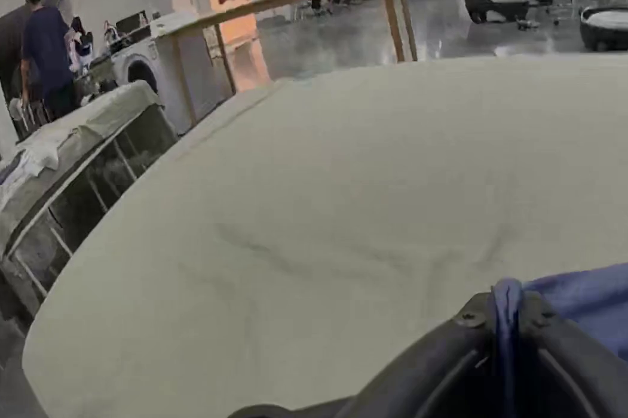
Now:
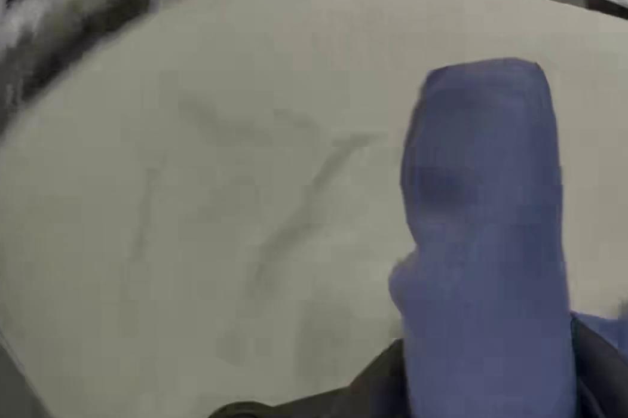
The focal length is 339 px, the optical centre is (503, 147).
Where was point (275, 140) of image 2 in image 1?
[373, 279]
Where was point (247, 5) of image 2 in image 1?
[274, 124]
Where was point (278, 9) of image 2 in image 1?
[309, 125]
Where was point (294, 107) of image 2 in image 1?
[377, 239]
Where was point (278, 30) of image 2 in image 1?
[321, 151]
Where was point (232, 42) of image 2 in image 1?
[278, 172]
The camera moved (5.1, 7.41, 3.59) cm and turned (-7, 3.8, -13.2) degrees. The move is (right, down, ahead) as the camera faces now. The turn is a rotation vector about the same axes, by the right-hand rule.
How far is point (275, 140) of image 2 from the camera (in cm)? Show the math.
Same point in image 1: (373, 279)
Lens distortion: too large to triangulate
Estimated depth ≈ 31.1 cm
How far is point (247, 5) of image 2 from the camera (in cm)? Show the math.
Same point in image 1: (274, 124)
Lens distortion: too large to triangulate
Estimated depth ≈ 62.9 cm
